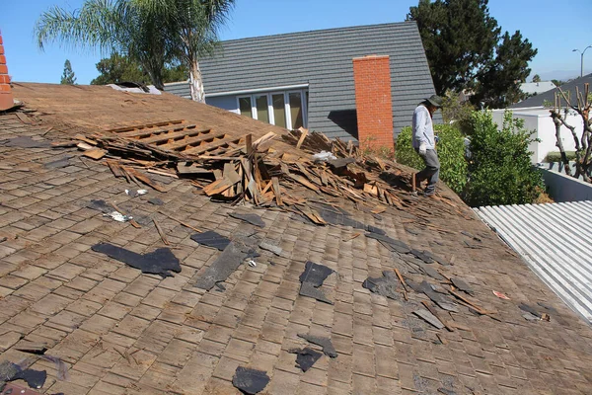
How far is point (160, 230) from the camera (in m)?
4.555
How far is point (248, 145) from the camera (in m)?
6.773
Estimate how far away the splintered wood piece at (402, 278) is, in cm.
516.0
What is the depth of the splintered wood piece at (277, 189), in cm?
674.6
